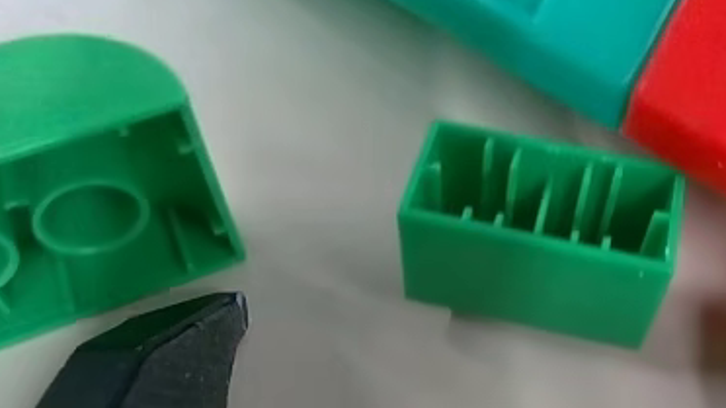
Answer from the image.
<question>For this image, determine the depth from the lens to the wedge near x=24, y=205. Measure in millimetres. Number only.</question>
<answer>88</answer>
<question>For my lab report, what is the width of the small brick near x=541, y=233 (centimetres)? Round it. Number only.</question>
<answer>3</answer>
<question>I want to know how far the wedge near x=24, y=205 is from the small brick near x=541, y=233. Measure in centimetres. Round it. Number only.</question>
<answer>6</answer>
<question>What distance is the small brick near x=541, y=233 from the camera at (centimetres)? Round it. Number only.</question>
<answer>9</answer>
